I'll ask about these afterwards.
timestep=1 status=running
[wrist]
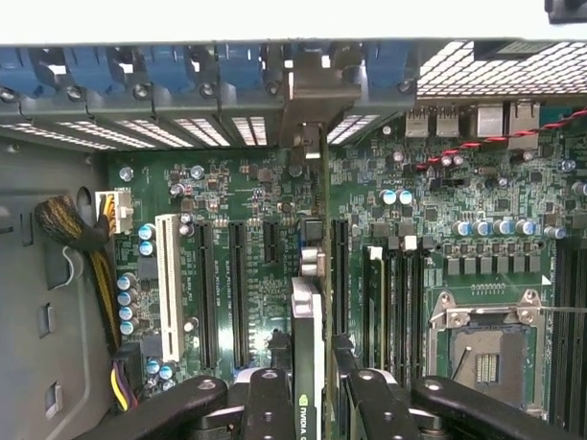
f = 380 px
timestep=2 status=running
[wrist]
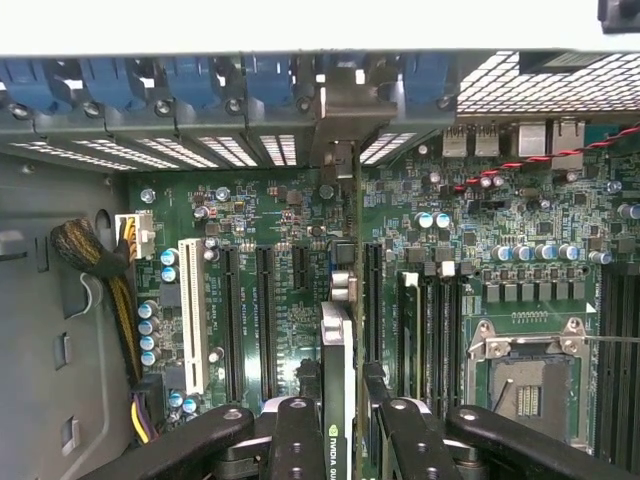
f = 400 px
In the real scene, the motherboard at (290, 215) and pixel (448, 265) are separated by 92 mm, point to point.
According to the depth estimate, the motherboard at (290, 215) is 225 mm from the camera.
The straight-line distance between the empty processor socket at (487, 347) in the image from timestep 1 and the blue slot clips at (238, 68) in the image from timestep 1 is 231 mm.
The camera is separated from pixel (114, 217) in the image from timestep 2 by 214 mm.
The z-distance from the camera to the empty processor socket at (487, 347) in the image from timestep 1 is 241 mm.
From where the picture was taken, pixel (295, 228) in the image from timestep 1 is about 230 mm away.
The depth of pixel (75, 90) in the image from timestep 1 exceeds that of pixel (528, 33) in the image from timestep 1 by 34 mm.
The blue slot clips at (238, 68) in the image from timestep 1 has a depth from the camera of 107 mm.
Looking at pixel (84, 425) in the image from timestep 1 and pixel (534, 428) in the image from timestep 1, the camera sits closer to pixel (534, 428) in the image from timestep 1.
